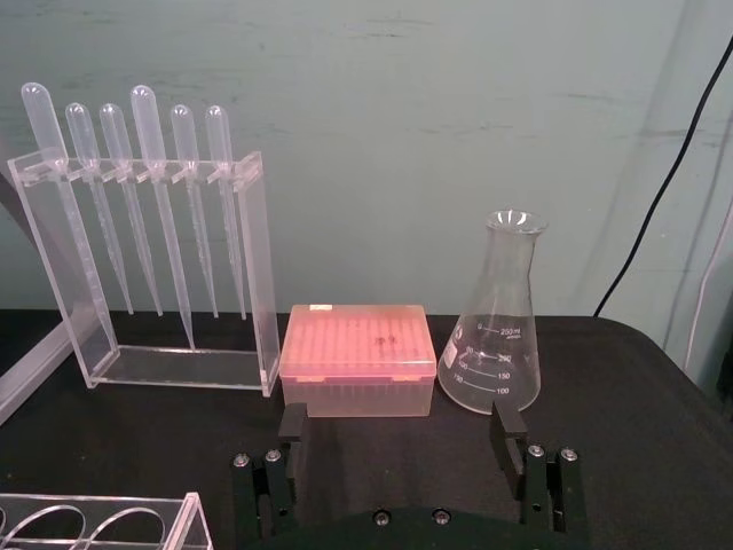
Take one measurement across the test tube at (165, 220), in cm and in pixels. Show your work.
Real size ≈ 19.8 cm
Edges: (140, 85), (189, 344)
Apparent size = √((189 − 140)² + (344 − 85)²) = 264 px
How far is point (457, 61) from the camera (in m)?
0.634
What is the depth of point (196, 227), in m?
0.319
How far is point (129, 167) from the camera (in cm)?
29.9
